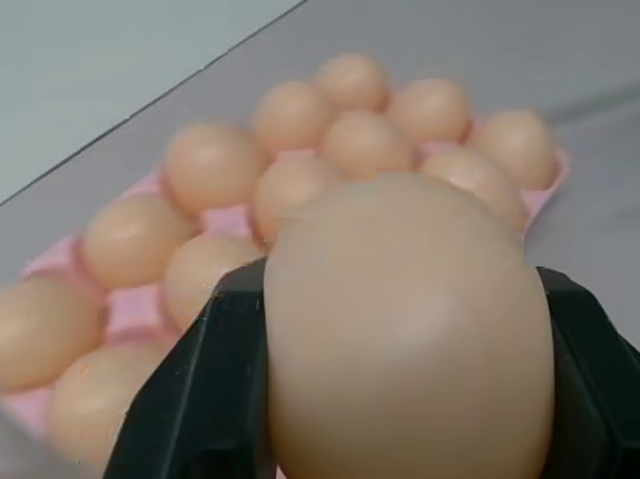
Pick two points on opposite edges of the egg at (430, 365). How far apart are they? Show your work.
Real size ≈ 3.3 cm
Edges: (268, 372), (552, 361)
Apparent size = √((552 − 268)² + (372 − 361)²) = 284 px
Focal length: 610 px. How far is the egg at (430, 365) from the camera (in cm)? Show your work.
Distance from the camera = focal length × real size / apparent size = 610 × 3.3 / 284 = 7.1 cm
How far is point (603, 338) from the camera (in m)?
0.070
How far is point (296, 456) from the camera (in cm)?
7.1
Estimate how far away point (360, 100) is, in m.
0.285
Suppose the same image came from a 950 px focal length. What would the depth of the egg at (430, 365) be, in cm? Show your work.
Distance from the camera = focal length × real size / apparent size = 950 × 3.3 / 284 = 11.0 cm
